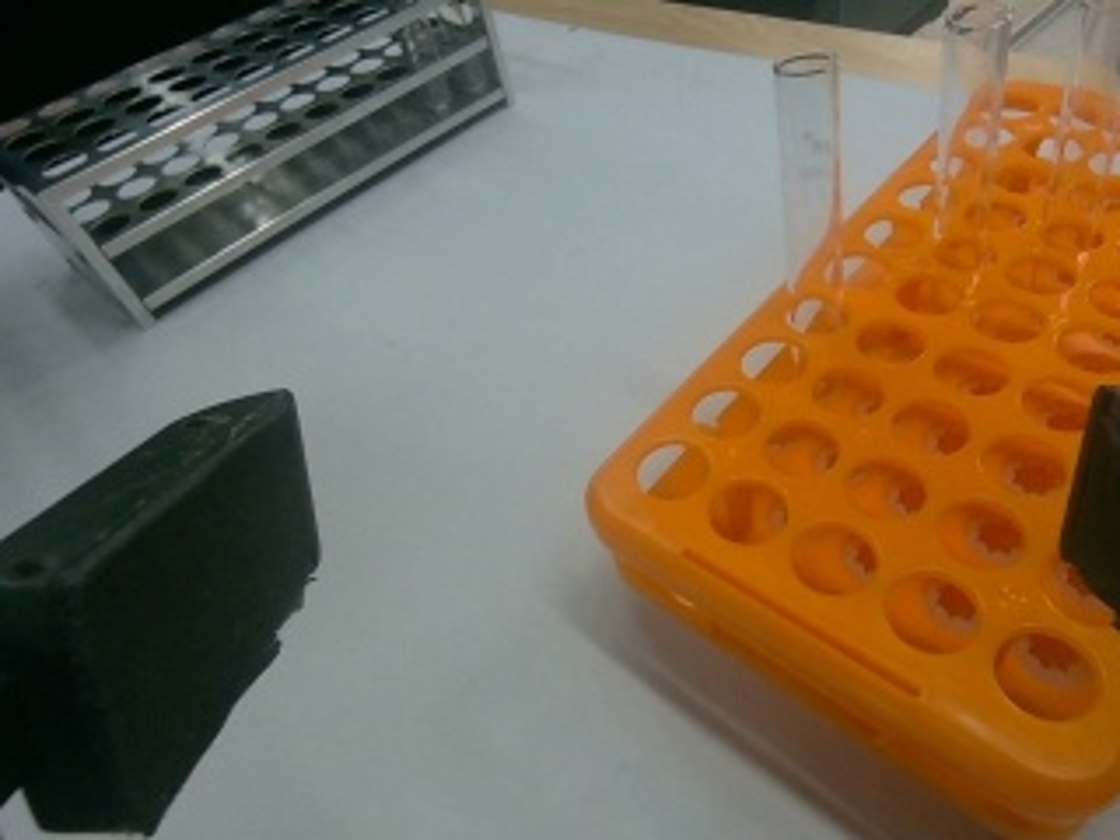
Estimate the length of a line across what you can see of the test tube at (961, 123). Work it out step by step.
Actual size: about 1.5 cm
Edges: (940, 121), (999, 127)
Apparent size = sqrt((999 - 940)^2 + (127 - 121)^2) = 59 px
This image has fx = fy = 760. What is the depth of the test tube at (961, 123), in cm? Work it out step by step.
Distance = focal length * actual size / apparent size = 760 * 1.5 / 59 = 19.3 cm
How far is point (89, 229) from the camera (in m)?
0.331
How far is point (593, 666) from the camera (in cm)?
20.8
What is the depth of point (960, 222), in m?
0.231
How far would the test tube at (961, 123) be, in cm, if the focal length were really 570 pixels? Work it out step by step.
Distance = focal length * actual size / apparent size = 570 * 1.5 / 59 = 14.5 cm
